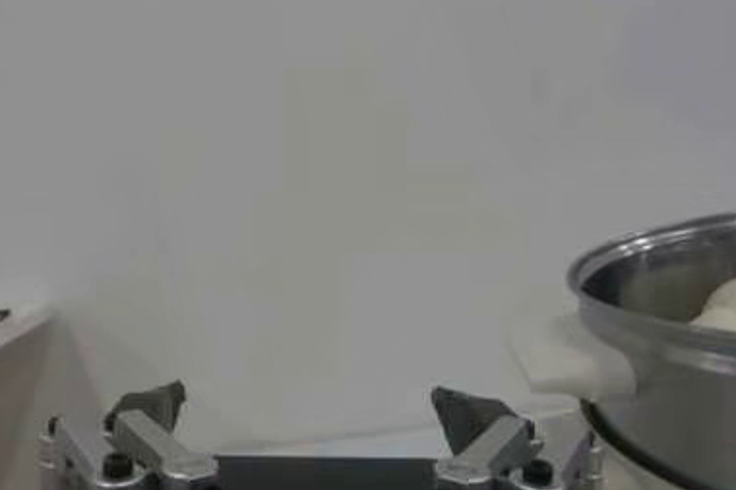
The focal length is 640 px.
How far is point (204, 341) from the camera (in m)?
0.717
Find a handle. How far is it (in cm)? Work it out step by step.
Pixel: (574, 365)
Edge pixels: (516, 357), (624, 357)
Size in pixels = 624 - 516 = 108 px
Real size ~ 5.0 cm
Distance from the camera = focal length * real size / size in pixels = 640 * 5.0 / 108 = 29.6 cm
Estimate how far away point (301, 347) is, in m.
0.703
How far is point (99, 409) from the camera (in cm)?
74.7
